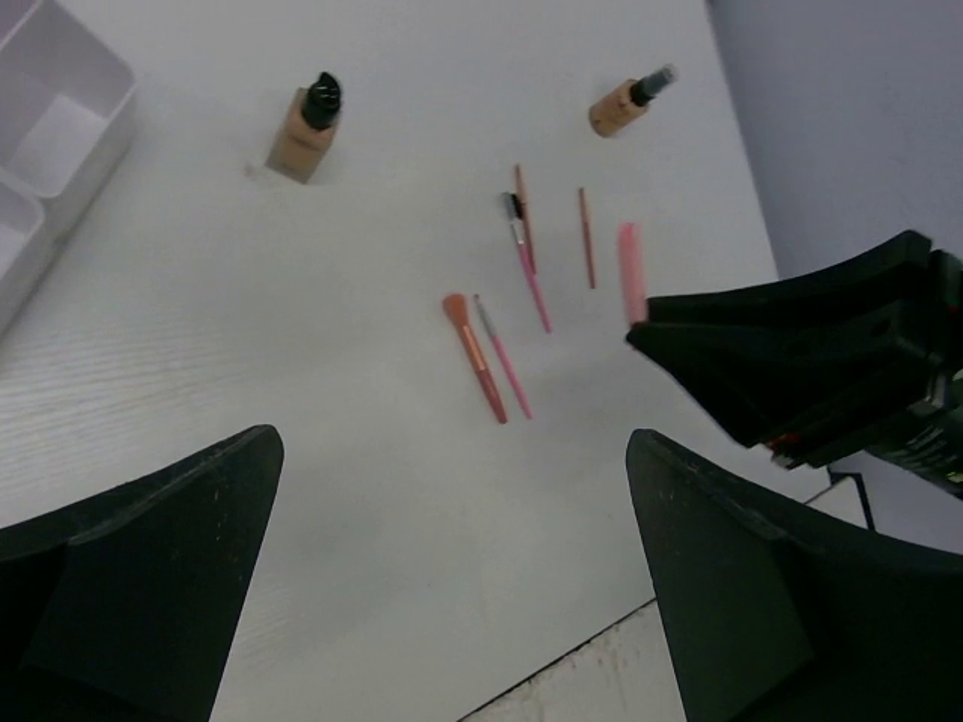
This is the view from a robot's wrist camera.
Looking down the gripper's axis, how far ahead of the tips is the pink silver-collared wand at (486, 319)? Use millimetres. 276
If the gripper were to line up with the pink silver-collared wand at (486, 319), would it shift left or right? right
